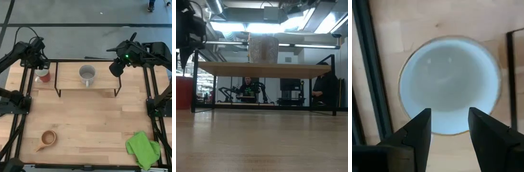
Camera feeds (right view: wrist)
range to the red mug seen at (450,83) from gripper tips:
13.6 centimetres
